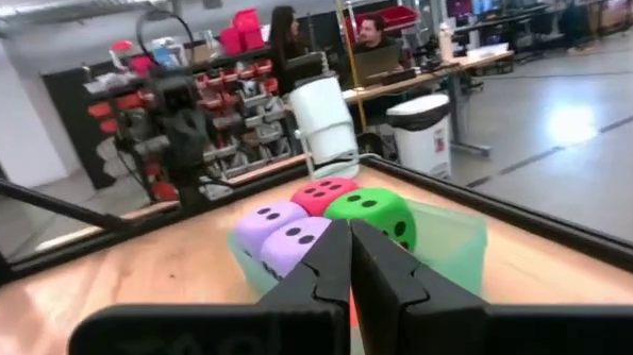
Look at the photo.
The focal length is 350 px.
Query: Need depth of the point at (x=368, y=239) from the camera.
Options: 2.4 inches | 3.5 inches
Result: 3.5 inches
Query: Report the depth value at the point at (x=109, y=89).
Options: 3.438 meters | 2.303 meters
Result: 2.303 meters
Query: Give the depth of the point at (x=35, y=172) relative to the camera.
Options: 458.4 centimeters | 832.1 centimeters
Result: 458.4 centimeters
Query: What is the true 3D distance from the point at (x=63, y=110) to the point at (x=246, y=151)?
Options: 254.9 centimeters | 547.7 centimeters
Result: 254.9 centimeters
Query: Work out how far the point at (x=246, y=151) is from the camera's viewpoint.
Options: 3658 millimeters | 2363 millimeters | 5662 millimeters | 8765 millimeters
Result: 2363 millimeters
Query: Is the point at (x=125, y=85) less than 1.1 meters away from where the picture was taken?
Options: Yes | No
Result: No
